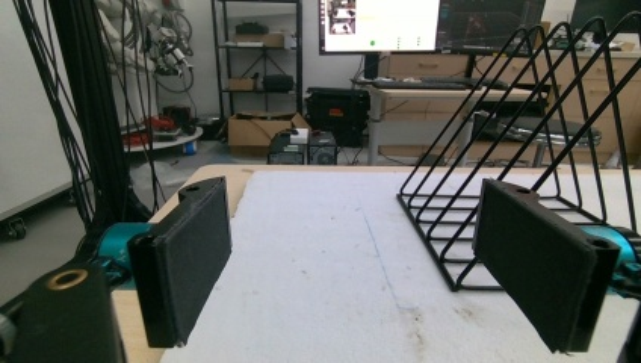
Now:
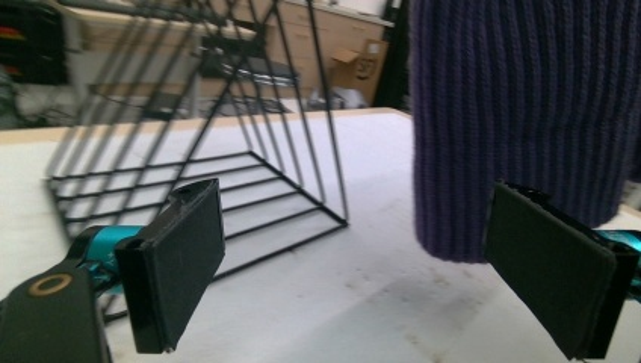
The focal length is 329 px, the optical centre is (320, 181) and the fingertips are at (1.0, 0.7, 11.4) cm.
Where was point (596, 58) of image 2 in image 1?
out of view
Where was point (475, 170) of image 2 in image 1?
out of view
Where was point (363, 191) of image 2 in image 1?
out of view
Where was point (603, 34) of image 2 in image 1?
out of view
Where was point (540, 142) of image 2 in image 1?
out of view
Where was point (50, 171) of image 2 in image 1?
[401, 190]
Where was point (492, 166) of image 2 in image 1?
out of view
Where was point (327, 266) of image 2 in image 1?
out of view
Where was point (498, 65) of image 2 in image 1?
out of view
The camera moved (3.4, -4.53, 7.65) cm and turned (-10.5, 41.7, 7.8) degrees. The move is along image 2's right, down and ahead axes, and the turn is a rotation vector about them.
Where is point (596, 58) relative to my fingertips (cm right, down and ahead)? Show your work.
In image 1: out of view, so can't triangulate
Estimated depth ≈ 15.9 cm
Right of the camera ≈ 13.5 cm
Down from the camera ≈ -6.0 cm
Offset = (right, down, depth) - fingertips = (13.5, -6.0, 15.9) - (1.0, 0.7, 11.4) = (12.5, -6.7, 4.5) cm
Between the fingers? no
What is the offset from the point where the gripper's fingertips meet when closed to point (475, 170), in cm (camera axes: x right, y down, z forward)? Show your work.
In image 1: out of view, so can't triangulate
Estimated depth ≈ 17.3 cm
Right of the camera = (x - centre x) · depth / focal length = (475 - 320) · 17.3 / 329 = 8.2 cm
Down from the camera = (y - centre y) · depth / focal length = (170 - 181) · 17.3 / 329 = -0.6 cm
Offset = (right, down, depth) - fingertips = (8.2, -0.6, 17.3) - (1.0, 0.7, 11.4) = (7.2, -1.3, 5.9) cm
Between the fingers? no
